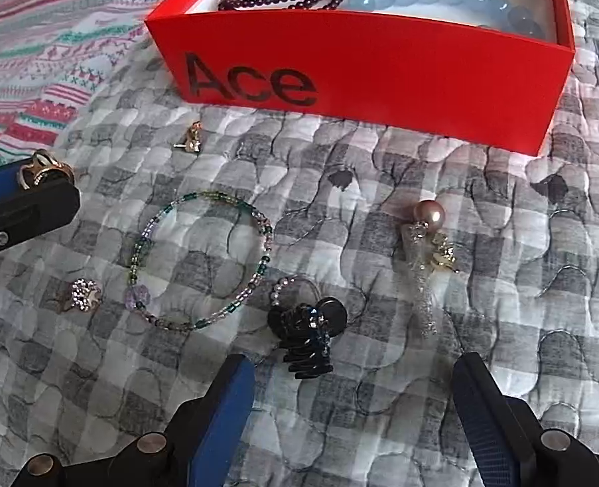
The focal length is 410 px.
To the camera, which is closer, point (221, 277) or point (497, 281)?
point (497, 281)

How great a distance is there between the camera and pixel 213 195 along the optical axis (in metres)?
0.17

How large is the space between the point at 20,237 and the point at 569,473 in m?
0.18

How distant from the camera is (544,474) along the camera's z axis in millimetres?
60

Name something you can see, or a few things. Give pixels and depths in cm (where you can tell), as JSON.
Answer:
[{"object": "beaded bracelet", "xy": [202, 267]}, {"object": "black hair clip", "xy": [308, 333], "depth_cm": 11.8}]

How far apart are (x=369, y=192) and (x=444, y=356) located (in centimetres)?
7.0

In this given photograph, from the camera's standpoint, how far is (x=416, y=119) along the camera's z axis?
0.16 meters

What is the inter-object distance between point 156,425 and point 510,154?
176 millimetres

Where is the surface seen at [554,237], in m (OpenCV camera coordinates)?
(0.095, -0.003, 0.132)

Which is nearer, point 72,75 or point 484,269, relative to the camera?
point 484,269

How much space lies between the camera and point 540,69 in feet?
0.37

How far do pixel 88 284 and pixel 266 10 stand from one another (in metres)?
0.14

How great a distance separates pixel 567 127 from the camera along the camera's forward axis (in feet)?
0.50

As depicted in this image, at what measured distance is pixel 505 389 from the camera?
0.11m

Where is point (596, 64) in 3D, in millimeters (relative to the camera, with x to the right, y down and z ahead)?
(164, -106, 170)

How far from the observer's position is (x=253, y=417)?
4.99 inches

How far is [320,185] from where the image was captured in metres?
0.17

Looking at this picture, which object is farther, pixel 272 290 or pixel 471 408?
pixel 272 290
